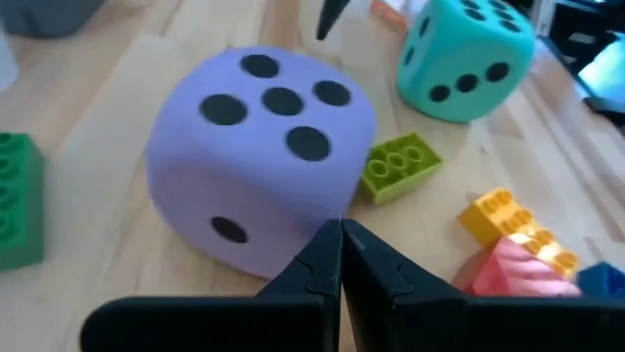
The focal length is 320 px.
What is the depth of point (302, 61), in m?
0.140
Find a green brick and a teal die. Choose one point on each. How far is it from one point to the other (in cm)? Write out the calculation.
Green brick: pixel (404, 161), depth ≈ 20.3 cm
Teal die: pixel (467, 53), depth ≈ 23.0 cm
Difference across the image ≈ 9.7 cm
Depth difference = 23.0 − 20.3 = 2.7 cm
Distance = √(difference across the image² + depth difference²) = √(9.7² + 2.7²) = 10.1 cm
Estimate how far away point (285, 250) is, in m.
0.123
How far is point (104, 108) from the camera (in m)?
0.201
